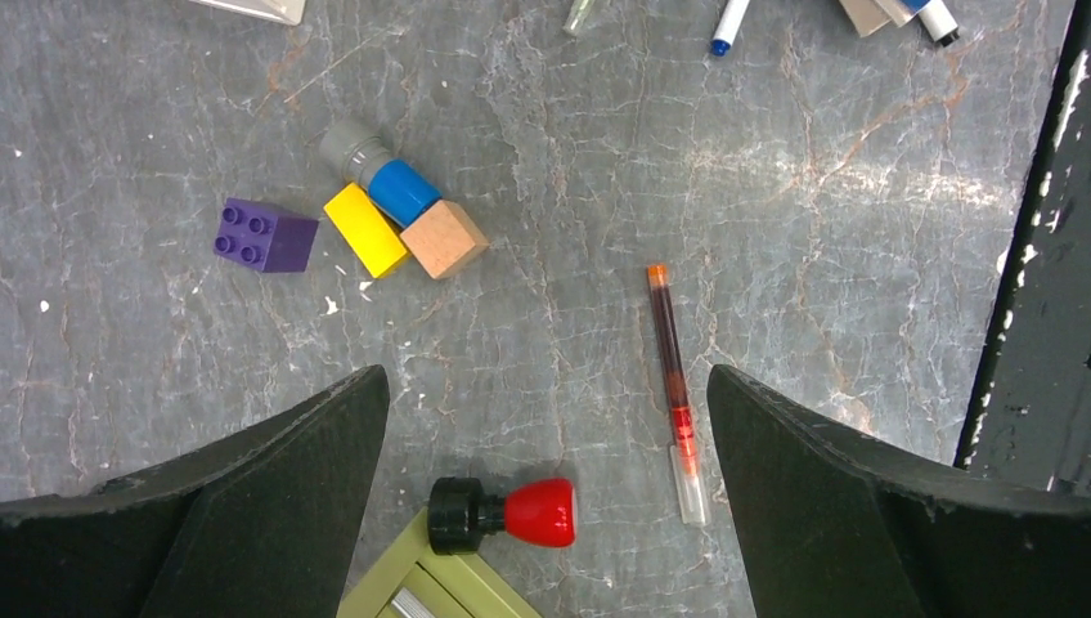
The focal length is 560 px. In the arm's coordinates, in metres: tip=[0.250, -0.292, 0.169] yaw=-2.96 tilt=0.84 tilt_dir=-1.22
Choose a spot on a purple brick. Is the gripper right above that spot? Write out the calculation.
Purple brick: at (266, 234)
Where the gripper would land: (604, 328)
Offset right in the picture ≈ -0.172 m
Offset up in the picture ≈ 0.052 m
Picture right, in the arm's axes = (cos(yaw), sin(yaw)) = (cos(-2.96), sin(-2.96)) = (-0.984, -0.181)
Picture up, in the arm's axes = (-sin(yaw), cos(yaw)) = (0.181, -0.984)
Move = offset right * picture right + offset up * picture up = -0.172 * (-0.984, -0.181) + 0.052 * (0.181, -0.984) = (0.179, -0.020) m
New position = tip + move = (0.250, -0.292) + (0.179, -0.020) = (0.429, -0.312) m
Distance to move = sqrt(0.179^2 + (-0.020)^2) = 0.180 m
Lined up (within 0.02 m)? 0.180 >= 0.02, so no
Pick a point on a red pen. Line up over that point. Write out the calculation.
Red pen: at (683, 451)
Where the gripper would land: (604, 328)
Offset right in the picture ≈ 0.043 m
Offset up in the picture ≈ -0.065 m
Picture right, in the arm's axes = (cos(yaw), sin(yaw)) = (cos(-2.96), sin(-2.96)) = (-0.984, -0.181)
Picture up, in the arm's axes = (-sin(yaw), cos(yaw)) = (0.181, -0.984)
Move = offset right * picture right + offset up * picture up = 0.043 * (-0.984, -0.181) + (-0.065) * (0.181, -0.984) = (-0.054, 0.056) m
New position = tip + move = (0.250, -0.292) + (-0.054, 0.056) = (0.196, -0.236) m
Distance to move = sqrt((-0.054)^2 + 0.056^2) = 0.078 m
Lined up before the move (within 0.02 m)? 0.078 >= 0.02, so no
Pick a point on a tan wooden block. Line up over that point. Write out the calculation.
Tan wooden block: at (444, 241)
Where the gripper would land: (604, 328)
Offset right in the picture ≈ -0.078 m
Offset up in the picture ≈ 0.047 m
Picture right, in the arm's axes = (cos(yaw), sin(yaw)) = (cos(-2.96), sin(-2.96)) = (-0.984, -0.181)
Picture up, in the arm's axes = (-sin(yaw), cos(yaw)) = (0.181, -0.984)
Move = offset right * picture right + offset up * picture up = -0.078 * (-0.984, -0.181) + 0.047 * (0.181, -0.984) = (0.085, -0.032) m
New position = tip + move = (0.250, -0.292) + (0.085, -0.032) = (0.335, -0.324) m
Distance to move = sqrt(0.085^2 + (-0.032)^2) = 0.091 m
Lined up before the move (within 0.02 m)? 0.091 >= 0.02, so no
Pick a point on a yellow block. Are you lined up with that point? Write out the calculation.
Yellow block: at (362, 224)
Where the gripper would land: (604, 328)
Offset right in the picture ≈ -0.132 m
Offset up in the picture ≈ 0.058 m
Picture right, in the arm's axes = (cos(yaw), sin(yaw)) = (cos(-2.96), sin(-2.96)) = (-0.984, -0.181)
Picture up, in the arm's axes = (-sin(yaw), cos(yaw)) = (0.181, -0.984)
Move = offset right * picture right + offset up * picture up = -0.132 * (-0.984, -0.181) + 0.058 * (0.181, -0.984) = (0.140, -0.033) m
New position = tip + move = (0.250, -0.292) + (0.140, -0.033) = (0.390, -0.325) m
Distance to move = sqrt(0.140^2 + (-0.033)^2) = 0.144 m
Lined up (within 0.02 m)? 0.144 >= 0.02, so no
